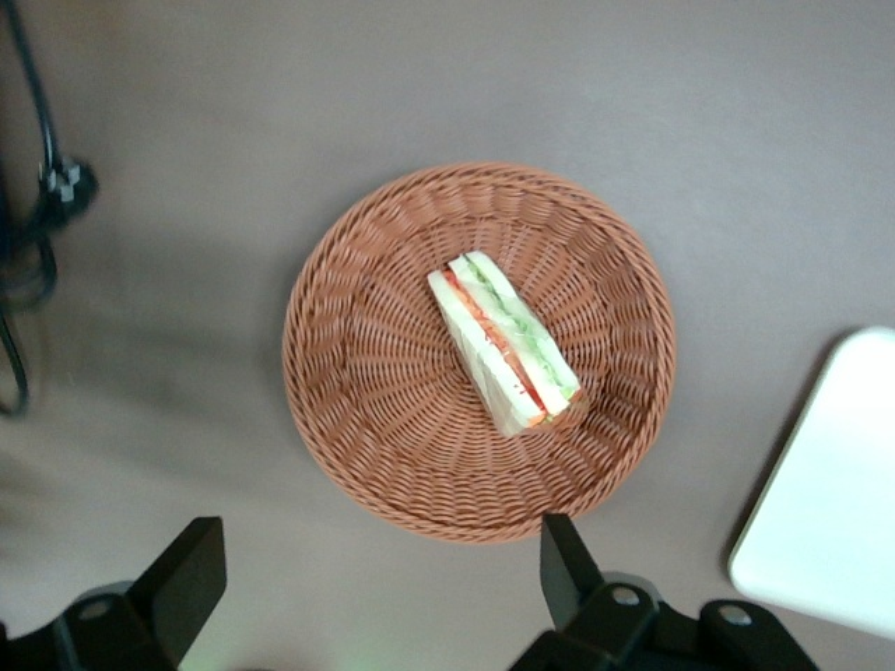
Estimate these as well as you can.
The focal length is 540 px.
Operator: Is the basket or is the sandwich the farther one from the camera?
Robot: the basket
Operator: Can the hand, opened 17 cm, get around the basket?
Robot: No
